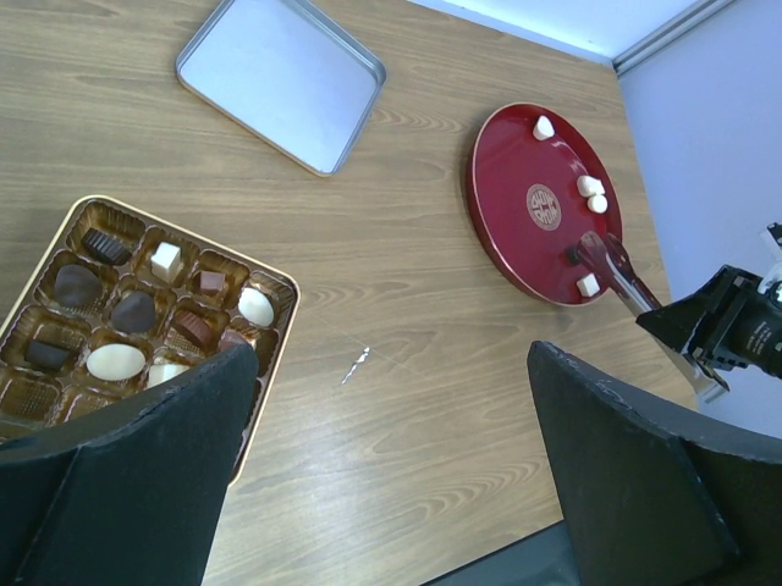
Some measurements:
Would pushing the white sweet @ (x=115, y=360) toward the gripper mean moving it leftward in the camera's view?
no
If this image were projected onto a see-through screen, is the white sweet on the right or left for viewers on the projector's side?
left
